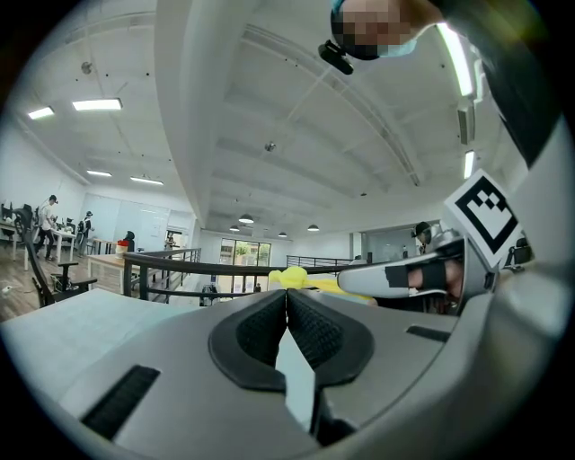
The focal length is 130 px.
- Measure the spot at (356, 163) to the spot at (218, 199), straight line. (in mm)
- 5564mm
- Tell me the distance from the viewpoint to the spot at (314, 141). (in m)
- 2.845m
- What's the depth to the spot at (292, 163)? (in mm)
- 3840mm
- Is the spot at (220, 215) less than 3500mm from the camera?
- no
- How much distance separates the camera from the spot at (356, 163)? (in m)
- 3.378m
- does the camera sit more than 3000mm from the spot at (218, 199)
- yes
